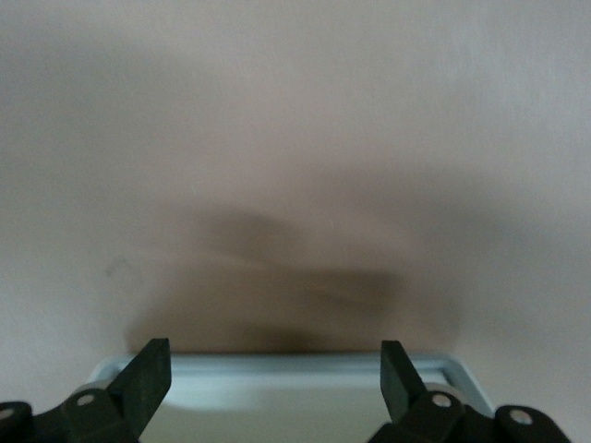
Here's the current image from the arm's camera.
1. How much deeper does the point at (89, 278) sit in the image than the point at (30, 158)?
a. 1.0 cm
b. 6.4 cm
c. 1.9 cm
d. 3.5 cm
d
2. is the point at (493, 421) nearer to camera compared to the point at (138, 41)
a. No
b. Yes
b
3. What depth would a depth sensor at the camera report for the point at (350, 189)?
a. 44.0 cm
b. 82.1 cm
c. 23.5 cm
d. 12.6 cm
c
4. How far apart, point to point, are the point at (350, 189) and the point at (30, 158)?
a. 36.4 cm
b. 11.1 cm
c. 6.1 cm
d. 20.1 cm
d
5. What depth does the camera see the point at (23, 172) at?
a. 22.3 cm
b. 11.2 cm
a
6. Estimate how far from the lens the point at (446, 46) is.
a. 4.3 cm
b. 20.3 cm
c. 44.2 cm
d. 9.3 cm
b
